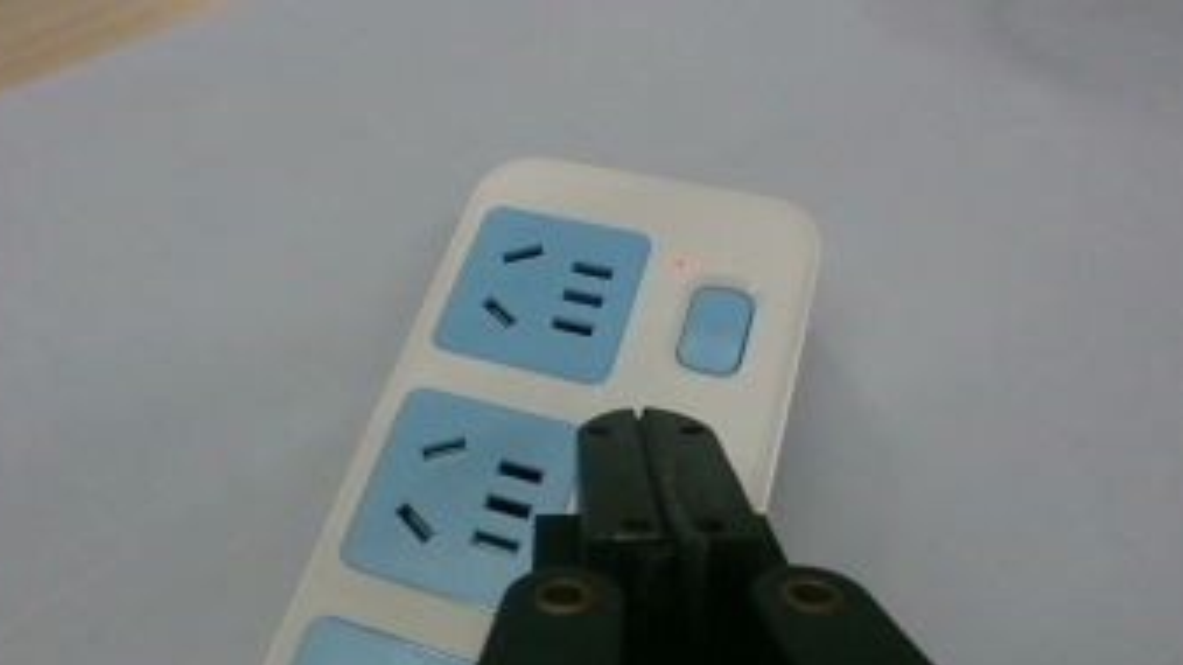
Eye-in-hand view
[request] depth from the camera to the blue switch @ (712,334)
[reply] 13.6 centimeters
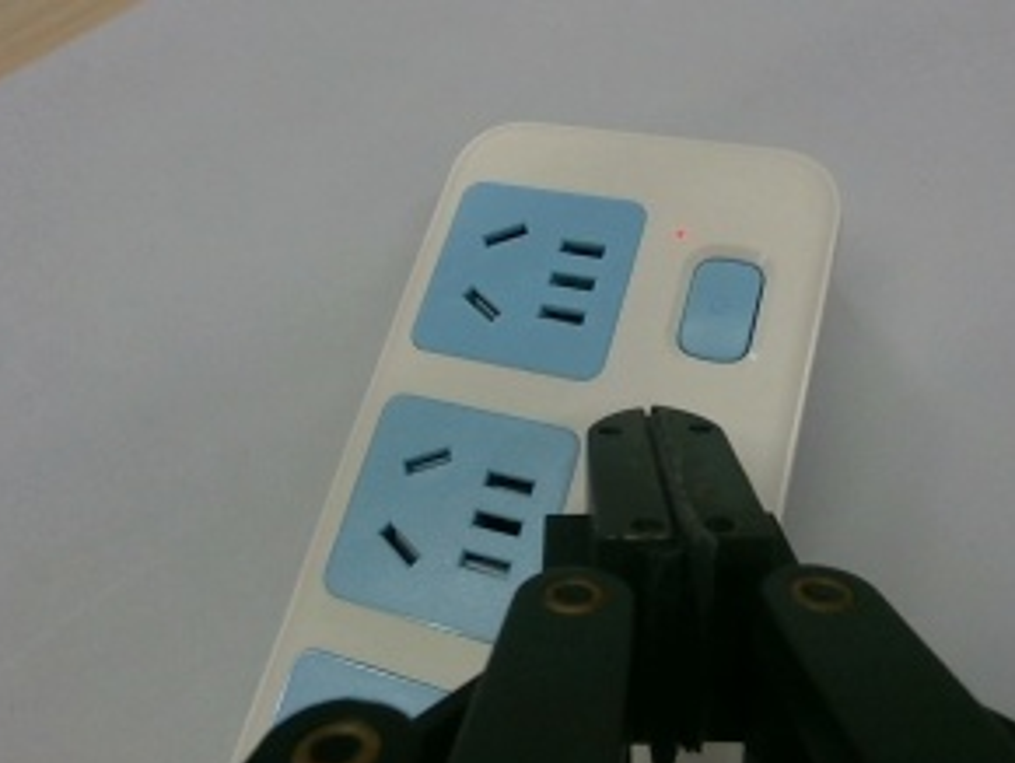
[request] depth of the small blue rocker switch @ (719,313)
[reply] 12.1 centimeters
